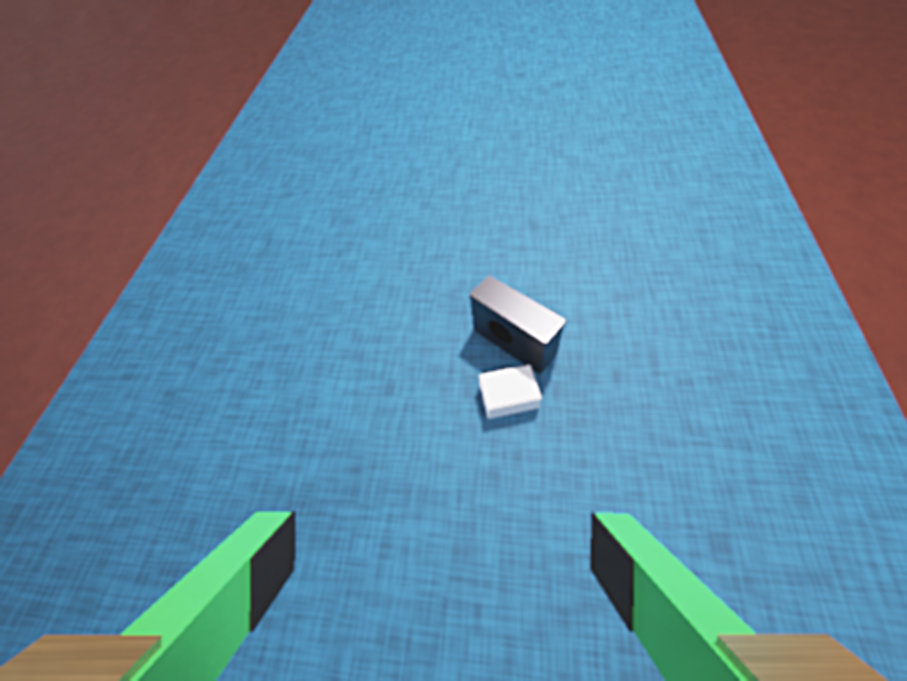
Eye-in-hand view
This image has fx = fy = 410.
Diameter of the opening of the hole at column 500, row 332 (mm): 23
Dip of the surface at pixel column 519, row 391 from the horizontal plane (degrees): 2
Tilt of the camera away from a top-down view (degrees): 33
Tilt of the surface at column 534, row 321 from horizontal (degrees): 1
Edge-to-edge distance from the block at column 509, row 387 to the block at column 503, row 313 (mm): 5
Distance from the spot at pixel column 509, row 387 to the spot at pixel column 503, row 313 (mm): 51
